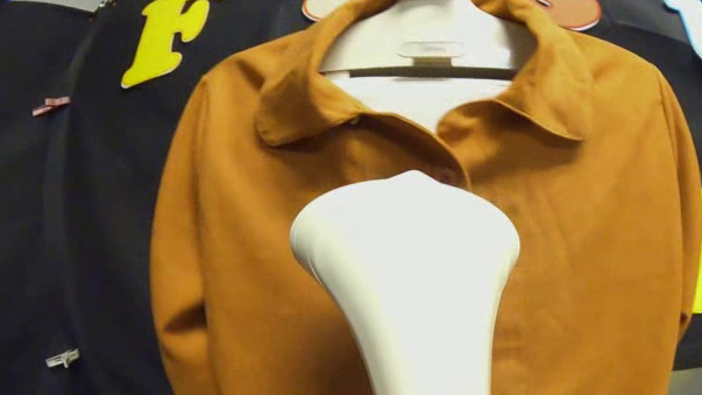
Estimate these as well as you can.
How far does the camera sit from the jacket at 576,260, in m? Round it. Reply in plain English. The distance from the camera to the jacket at 576,260 is 0.21 m.
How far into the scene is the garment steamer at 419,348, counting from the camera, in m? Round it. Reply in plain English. In this image, the depth of the garment steamer at 419,348 is roughly 0.10 m.
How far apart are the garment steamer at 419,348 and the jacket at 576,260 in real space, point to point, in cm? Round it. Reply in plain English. The segment joining the garment steamer at 419,348 and the jacket at 576,260 has a length of 16 cm.
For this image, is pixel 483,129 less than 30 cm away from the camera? yes
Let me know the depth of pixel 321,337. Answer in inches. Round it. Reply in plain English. Pixel 321,337 appears at a camera distance of 9 in.
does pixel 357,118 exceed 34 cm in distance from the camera no
